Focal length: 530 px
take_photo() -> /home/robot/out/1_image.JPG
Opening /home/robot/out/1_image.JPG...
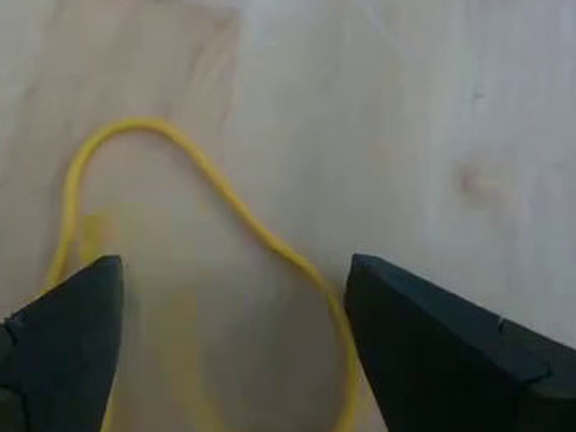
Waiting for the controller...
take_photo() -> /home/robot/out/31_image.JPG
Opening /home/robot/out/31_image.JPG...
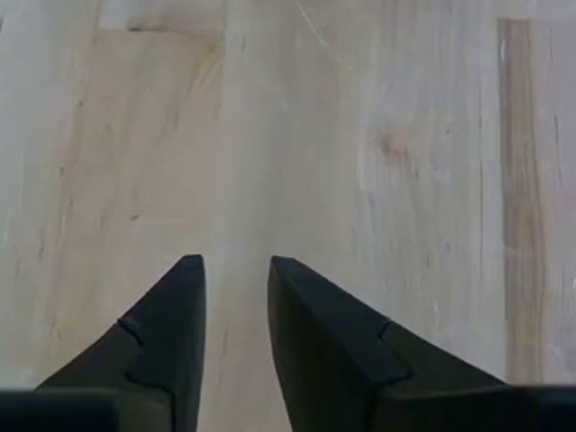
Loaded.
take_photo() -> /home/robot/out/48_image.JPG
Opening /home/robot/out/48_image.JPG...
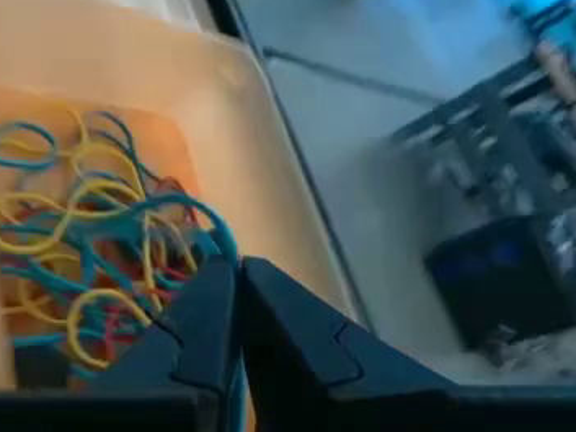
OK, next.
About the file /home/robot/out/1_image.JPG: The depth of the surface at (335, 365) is 105 mm.
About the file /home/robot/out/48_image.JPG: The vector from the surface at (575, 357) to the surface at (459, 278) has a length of 1194 mm.
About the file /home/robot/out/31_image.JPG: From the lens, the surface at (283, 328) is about 97 mm away.
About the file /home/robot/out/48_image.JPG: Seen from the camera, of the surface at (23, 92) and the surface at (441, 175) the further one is the surface at (441, 175).
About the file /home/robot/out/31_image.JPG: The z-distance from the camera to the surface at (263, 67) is 172 mm.
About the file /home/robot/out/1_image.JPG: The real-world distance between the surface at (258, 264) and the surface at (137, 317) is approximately 26 mm.
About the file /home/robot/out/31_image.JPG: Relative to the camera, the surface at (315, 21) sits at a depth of 177 mm.
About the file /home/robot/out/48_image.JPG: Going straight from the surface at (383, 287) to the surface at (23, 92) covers 2164 mm.
